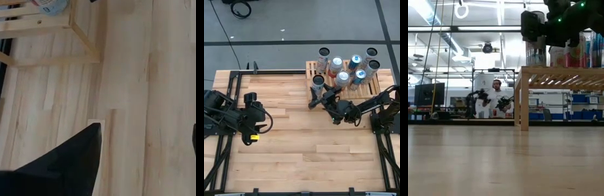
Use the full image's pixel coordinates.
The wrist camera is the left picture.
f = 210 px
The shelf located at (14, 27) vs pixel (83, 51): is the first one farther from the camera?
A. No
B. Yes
A
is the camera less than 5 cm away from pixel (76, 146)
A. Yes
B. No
B
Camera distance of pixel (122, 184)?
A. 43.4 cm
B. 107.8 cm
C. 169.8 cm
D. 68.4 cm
A
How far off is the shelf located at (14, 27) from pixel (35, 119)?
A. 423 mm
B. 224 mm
B
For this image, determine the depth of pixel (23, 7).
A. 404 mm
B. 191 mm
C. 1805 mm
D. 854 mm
A
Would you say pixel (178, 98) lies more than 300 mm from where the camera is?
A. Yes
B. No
A
